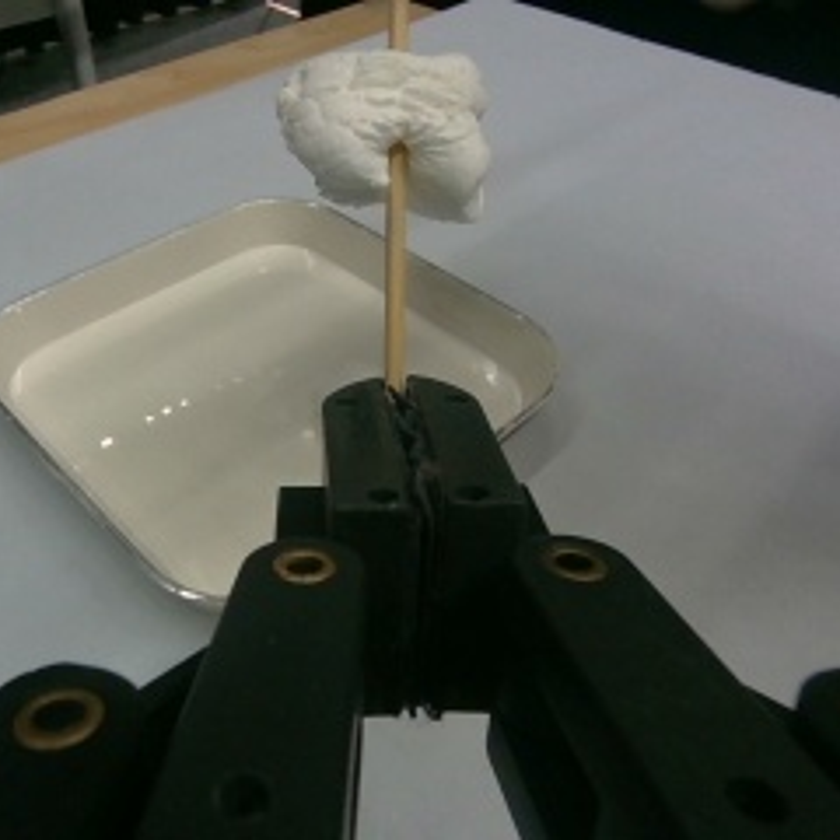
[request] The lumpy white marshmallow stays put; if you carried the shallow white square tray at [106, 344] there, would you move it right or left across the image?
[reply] right
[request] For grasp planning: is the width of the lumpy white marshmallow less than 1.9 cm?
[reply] No
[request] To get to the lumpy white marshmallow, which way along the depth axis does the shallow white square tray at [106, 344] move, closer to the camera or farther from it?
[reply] closer
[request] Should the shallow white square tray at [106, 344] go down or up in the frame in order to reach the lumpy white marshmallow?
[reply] up
